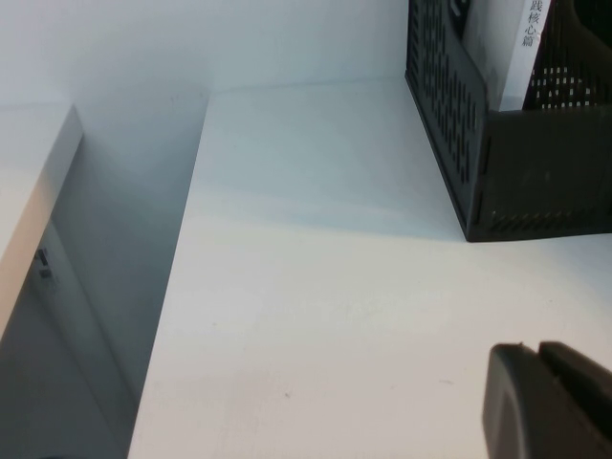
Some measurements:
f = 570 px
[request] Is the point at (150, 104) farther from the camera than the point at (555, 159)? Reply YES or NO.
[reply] YES.
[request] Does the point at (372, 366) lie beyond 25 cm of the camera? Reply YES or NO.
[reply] YES.
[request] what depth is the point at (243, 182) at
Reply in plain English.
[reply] Roughly 46.6 cm.
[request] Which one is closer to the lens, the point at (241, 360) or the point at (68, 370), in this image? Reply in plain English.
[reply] It looks like the point at (241, 360) is nearer.
